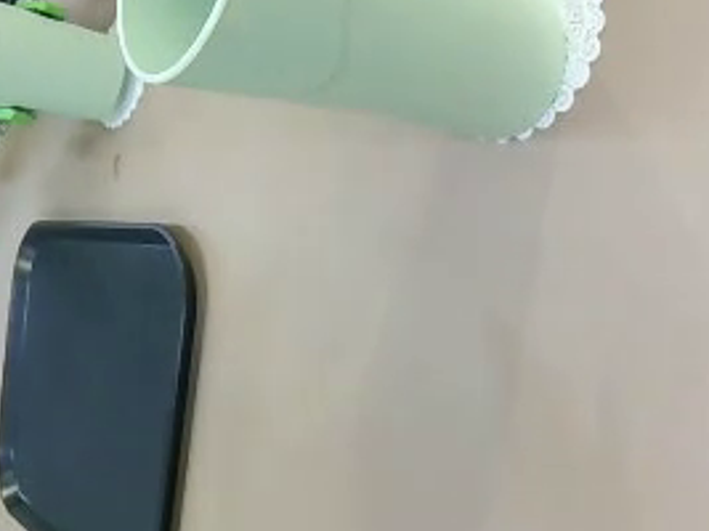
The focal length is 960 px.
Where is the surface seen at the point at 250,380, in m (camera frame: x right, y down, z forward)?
(-0.058, 0.065, 0.536)

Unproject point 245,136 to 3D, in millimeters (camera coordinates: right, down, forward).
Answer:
(-63, -77, 569)

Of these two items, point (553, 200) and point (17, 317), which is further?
point (17, 317)

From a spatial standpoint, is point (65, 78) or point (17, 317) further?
point (17, 317)

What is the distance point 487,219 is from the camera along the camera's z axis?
408 millimetres

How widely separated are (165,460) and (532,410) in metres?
0.28

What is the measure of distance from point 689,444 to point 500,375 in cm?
9.4

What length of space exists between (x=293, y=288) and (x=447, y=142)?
0.13 meters

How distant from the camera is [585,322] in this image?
36.2cm

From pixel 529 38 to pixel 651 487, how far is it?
173 mm

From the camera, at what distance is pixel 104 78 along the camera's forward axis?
692mm

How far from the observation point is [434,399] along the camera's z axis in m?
0.42

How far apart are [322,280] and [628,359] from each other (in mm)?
192

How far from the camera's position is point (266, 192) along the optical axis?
1.778ft

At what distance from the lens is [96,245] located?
2.333 feet

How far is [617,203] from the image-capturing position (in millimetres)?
357

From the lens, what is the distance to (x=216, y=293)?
57.4 cm

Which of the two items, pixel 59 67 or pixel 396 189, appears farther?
pixel 59 67

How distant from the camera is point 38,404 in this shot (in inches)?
31.00

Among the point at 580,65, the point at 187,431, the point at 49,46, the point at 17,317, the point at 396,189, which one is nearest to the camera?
the point at 580,65

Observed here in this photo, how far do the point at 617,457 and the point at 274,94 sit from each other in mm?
178

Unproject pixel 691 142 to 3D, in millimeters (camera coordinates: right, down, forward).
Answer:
(122, -46, 333)

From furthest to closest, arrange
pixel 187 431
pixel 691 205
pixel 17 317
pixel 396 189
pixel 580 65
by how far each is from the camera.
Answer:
pixel 17 317 > pixel 187 431 > pixel 396 189 > pixel 580 65 > pixel 691 205
